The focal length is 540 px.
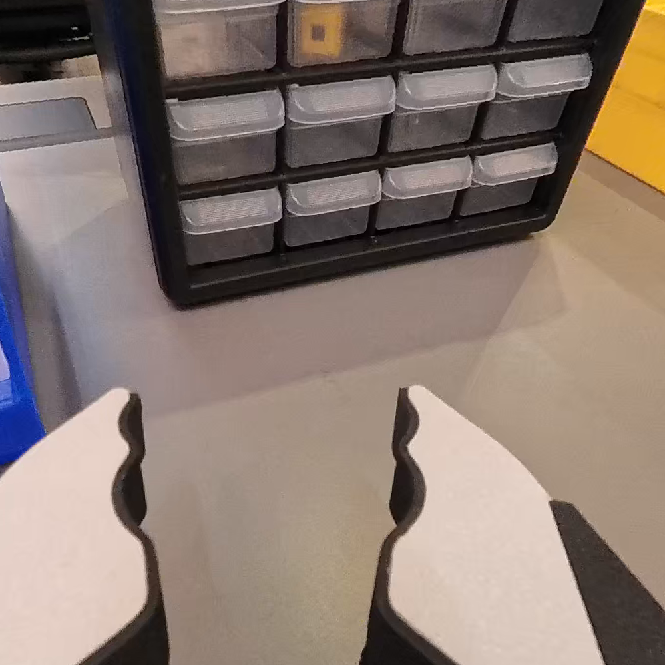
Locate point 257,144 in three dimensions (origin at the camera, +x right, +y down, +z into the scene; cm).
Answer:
(-4.0, -9.0, 28.9)

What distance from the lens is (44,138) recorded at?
0.498 m

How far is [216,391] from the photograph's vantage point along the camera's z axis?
266mm

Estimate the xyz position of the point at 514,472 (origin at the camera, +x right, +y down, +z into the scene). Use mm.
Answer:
(32, 26, 97)

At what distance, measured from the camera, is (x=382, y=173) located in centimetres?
33.2

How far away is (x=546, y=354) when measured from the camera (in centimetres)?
30.7

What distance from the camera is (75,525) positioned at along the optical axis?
7.6cm

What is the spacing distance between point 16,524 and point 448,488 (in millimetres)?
71

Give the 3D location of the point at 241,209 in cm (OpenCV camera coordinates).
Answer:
(-4.9, -6.1, 29.6)

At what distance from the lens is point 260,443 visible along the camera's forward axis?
242 mm

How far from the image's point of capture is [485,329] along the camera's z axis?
321 millimetres

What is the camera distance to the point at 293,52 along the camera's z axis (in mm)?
273

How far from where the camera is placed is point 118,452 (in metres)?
0.095
